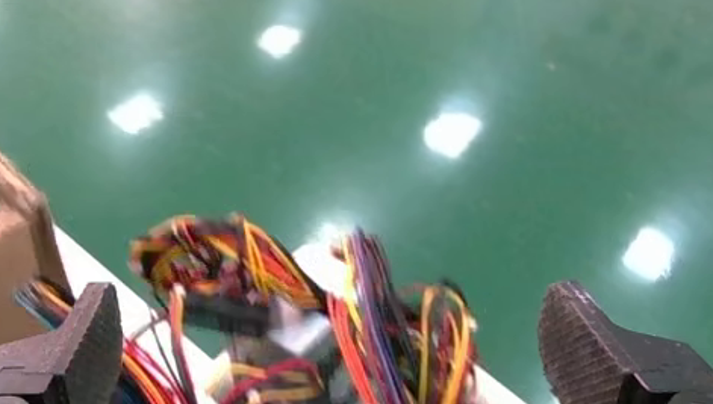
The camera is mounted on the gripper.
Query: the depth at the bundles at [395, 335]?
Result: 32.9 cm
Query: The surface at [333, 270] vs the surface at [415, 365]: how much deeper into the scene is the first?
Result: 8.1 cm
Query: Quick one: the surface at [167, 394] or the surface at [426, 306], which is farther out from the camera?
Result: the surface at [426, 306]
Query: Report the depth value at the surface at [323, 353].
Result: 37.3 cm
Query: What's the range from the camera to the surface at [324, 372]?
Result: 38.0 cm
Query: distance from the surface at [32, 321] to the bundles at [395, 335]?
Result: 21.7 cm
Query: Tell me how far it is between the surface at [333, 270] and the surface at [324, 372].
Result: 6.5 cm
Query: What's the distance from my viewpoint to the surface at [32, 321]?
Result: 37.2 cm
